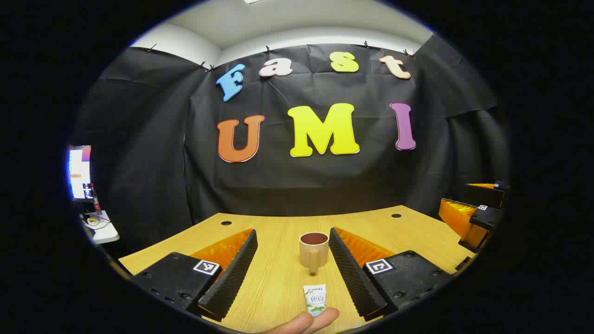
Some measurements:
the spot at 352,96 or the spot at 363,221 farther away	the spot at 352,96
the spot at 392,186–the spot at 280,269 distance	689 millimetres
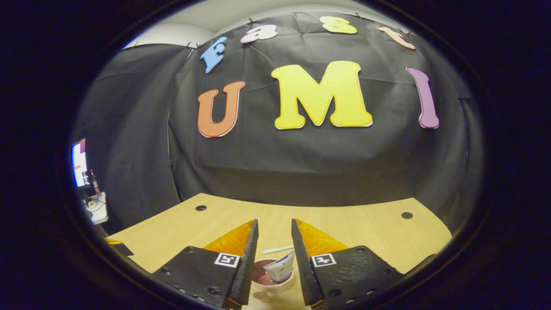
the spot at 218,77 or the spot at 288,55 farther away	the spot at 218,77
the spot at 232,178–the spot at 292,132 distance	368 millimetres
